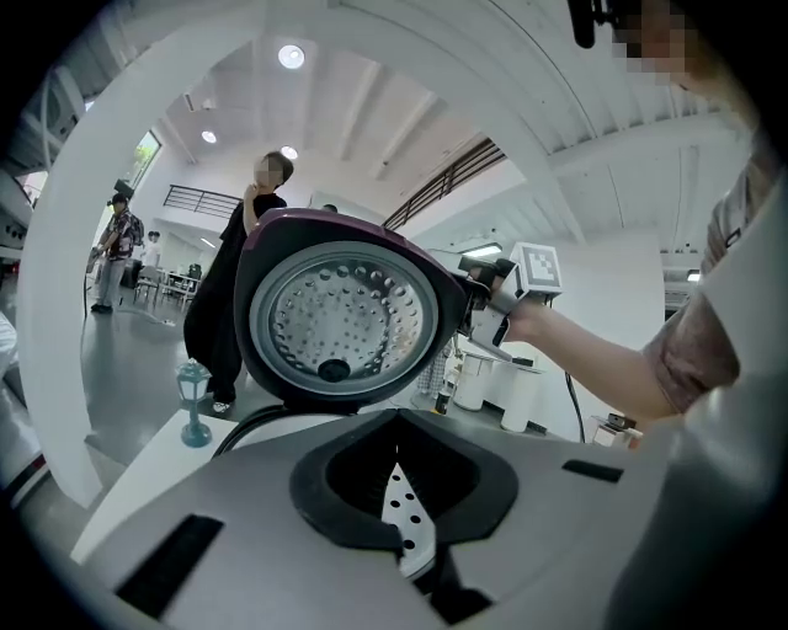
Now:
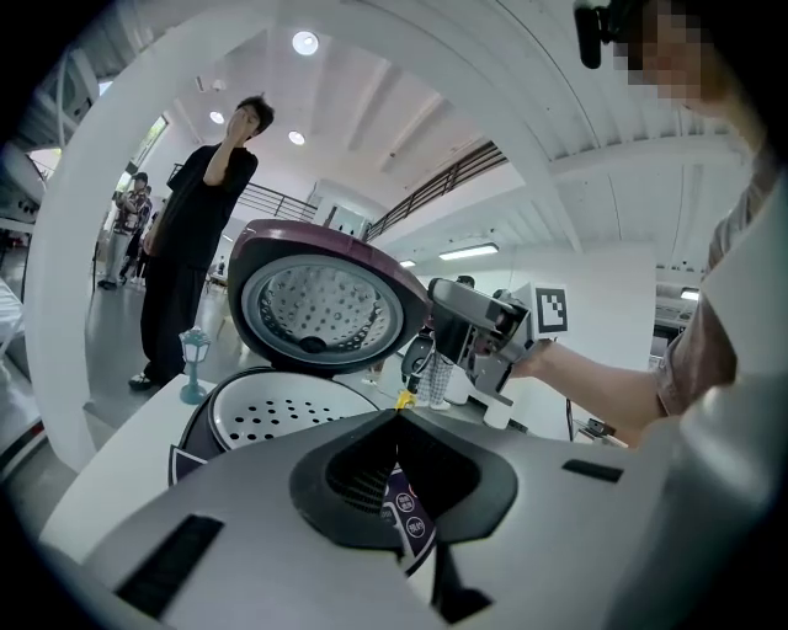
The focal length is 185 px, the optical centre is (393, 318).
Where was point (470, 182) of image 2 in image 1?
[468, 183]
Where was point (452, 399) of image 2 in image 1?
[467, 405]
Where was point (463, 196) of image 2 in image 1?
[462, 198]
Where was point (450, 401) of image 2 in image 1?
[464, 408]
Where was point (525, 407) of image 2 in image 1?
[542, 407]
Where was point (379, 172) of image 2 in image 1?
[374, 181]
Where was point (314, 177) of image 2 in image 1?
[310, 190]
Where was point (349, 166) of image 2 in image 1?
[343, 177]
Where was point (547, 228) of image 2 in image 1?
[548, 223]
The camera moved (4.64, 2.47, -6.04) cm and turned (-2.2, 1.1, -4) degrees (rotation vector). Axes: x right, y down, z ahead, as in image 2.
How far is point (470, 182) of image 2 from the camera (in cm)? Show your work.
Match in image 1: (468, 183)
Lens distortion: too large to triangulate
Depth: about 199.3 cm
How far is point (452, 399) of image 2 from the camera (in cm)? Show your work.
Match in image 1: (467, 405)
Lens distortion: too large to triangulate
Depth: about 247.8 cm
